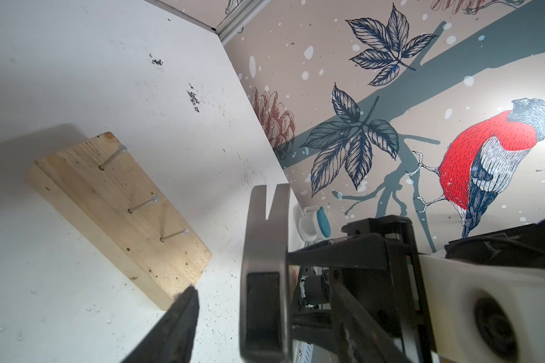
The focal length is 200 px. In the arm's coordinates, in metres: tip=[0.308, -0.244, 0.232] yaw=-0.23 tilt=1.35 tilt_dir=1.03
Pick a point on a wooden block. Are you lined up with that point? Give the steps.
Wooden block: at (116, 213)
Going straight down, the gripper lands at: (264, 293)
Error right in the picture ≈ -0.028 m
Error up in the picture ≈ 0.093 m
Picture right, in the arm's axes = (cos(yaw), sin(yaw)) = (cos(-0.23), sin(-0.23)) = (0.974, -0.228)
Picture up, in the arm's axes = (-sin(yaw), cos(yaw)) = (0.228, 0.974)
Move = error right · picture right + error up · picture up = -0.028 · (0.974, -0.228) + 0.093 · (0.228, 0.974) = (-0.006, 0.097) m
Goal = tip + move = (0.308, -0.244) + (-0.006, 0.097) = (0.302, -0.147) m
Distance to move = √((-0.006)² + 0.097²) = 0.097 m
Lined up (within 0.02 m)? 0.097 ≥ 0.02, so no
